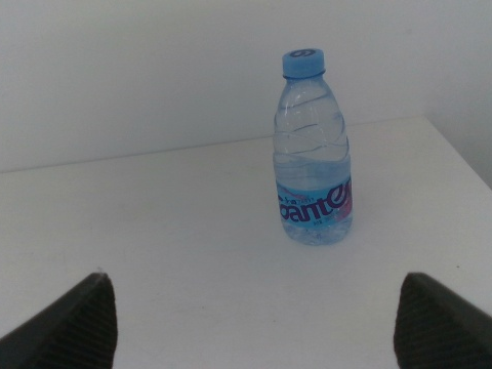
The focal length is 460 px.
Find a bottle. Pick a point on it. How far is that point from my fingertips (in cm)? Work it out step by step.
Where the fingertips would meet: at (253, 312), depth ≈ 11.9 cm
Bottle: at (310, 138), depth ≈ 36.6 cm
Forward = object depth - fingertip depth = 36.6 - 11.9 = 24.7 cm
Right of the fingertips ≈ 6.0 cm
Down from the fingertips ≈ -7.0 cm
Distance = √(forward² + right² + down²) = √(24.7² + 6.0² + (-7.0)²) = 26.4 cm
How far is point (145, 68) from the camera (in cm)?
59.3
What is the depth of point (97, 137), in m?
0.645
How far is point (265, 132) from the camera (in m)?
0.635
